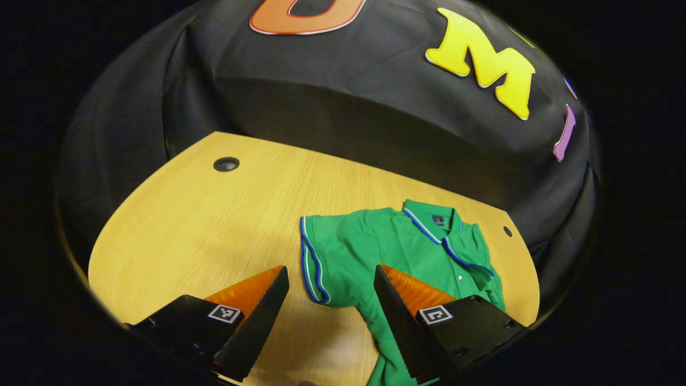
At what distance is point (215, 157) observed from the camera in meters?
0.30

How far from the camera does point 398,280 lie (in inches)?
4.53

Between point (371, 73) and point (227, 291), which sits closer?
point (227, 291)

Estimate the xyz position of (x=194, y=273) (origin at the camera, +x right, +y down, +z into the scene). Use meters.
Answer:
(-0.171, 0.106, 0.139)

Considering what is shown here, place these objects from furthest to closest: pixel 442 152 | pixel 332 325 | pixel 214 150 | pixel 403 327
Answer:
pixel 442 152 > pixel 214 150 > pixel 332 325 > pixel 403 327

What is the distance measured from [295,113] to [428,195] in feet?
1.25

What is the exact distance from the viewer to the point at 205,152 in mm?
307

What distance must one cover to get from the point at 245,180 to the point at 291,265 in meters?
0.18

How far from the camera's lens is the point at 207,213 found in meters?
0.21

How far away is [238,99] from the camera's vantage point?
325 millimetres

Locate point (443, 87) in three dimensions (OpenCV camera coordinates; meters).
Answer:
(0.218, -0.255, 0.288)

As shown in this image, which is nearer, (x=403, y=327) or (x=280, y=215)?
(x=403, y=327)

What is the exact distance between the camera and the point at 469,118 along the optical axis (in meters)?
0.32

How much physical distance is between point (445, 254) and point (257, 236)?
30.2cm

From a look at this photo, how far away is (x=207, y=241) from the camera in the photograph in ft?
0.58

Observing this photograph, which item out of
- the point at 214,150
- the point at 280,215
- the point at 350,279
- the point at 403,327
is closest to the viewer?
the point at 403,327

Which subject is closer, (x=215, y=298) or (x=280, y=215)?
(x=215, y=298)

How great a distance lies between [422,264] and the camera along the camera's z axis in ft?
0.80

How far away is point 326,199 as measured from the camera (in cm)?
31.1

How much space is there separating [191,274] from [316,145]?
1.245ft

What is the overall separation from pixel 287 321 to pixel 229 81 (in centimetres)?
51.9

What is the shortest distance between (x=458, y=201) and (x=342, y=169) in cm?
35.4

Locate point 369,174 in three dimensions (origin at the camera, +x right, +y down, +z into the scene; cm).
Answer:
(6.1, -4.7, 41.3)
